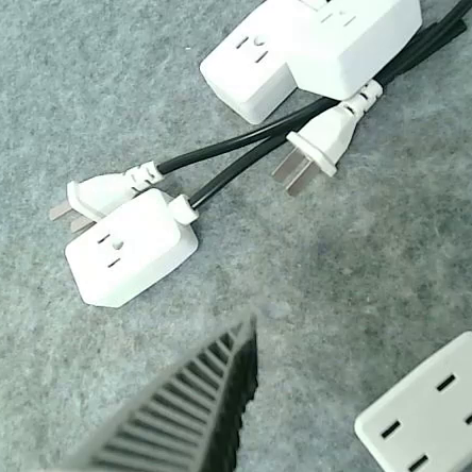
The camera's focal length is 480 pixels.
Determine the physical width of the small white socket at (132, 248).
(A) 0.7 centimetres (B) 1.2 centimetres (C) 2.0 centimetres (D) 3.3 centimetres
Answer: D
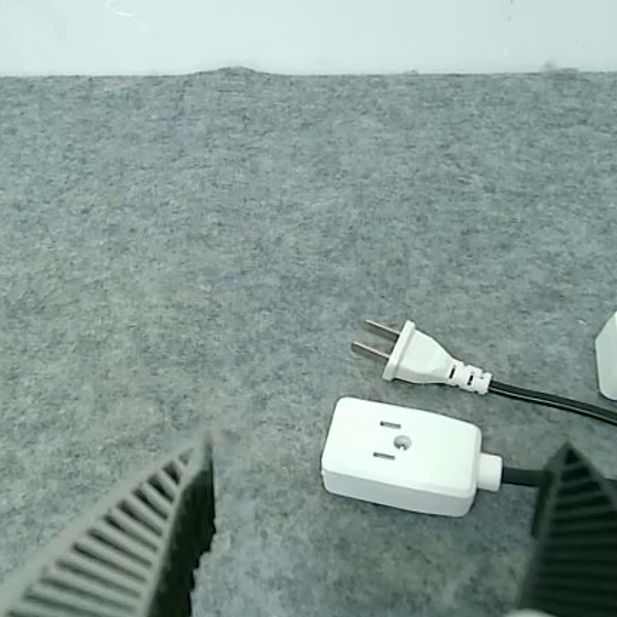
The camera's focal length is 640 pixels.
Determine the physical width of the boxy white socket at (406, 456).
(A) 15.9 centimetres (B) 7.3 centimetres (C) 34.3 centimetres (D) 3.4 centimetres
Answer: D
